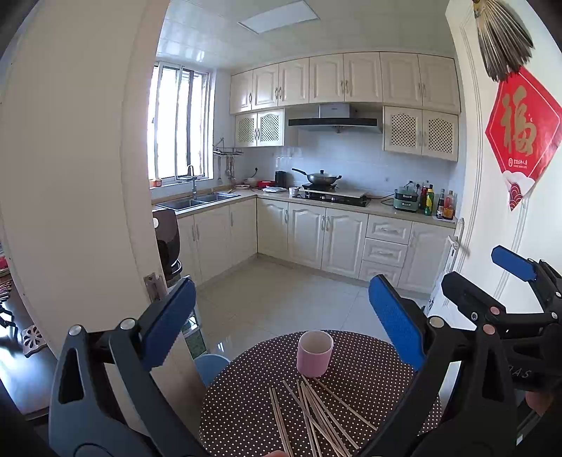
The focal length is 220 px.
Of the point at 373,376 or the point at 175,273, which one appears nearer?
the point at 373,376

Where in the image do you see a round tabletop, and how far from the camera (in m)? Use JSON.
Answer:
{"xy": [369, 373], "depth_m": 0.421}

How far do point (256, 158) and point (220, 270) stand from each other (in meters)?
1.621

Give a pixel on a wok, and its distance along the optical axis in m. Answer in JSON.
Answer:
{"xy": [321, 177], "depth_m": 2.173}

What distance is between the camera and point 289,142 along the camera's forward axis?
242.7 cm

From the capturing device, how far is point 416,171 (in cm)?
187.5

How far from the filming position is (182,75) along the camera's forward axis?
188.8 centimetres

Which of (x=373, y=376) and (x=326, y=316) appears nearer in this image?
(x=373, y=376)

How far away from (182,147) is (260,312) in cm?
187.5

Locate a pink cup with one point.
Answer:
(314, 353)

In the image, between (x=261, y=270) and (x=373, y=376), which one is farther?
(x=261, y=270)

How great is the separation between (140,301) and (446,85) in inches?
91.68

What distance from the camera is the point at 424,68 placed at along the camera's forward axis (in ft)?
4.191

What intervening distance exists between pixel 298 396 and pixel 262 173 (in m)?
2.745

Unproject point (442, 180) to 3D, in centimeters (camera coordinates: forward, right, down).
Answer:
(174.2, 162.0, -35.8)

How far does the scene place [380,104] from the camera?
166.6 centimetres

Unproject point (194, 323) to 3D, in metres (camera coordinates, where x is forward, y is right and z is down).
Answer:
(1.004, -0.483, 0.588)

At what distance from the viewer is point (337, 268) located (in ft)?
6.766

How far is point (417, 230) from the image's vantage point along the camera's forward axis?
156.3cm

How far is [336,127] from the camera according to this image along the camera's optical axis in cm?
196.3

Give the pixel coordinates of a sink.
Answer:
[201,198]
